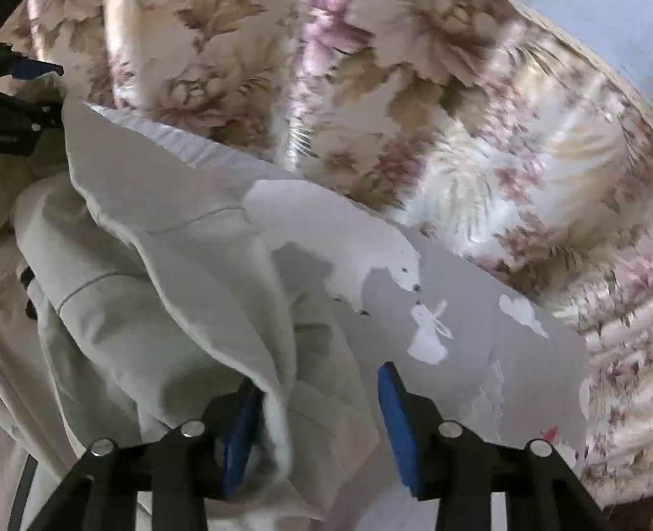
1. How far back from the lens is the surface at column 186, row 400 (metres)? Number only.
0.111
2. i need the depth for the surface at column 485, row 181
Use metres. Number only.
0.296
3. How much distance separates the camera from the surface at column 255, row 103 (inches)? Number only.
16.0
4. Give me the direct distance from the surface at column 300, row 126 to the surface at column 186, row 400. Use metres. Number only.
0.304
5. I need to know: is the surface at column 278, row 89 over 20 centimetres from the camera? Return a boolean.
True
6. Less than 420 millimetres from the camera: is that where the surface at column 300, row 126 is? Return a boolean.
True
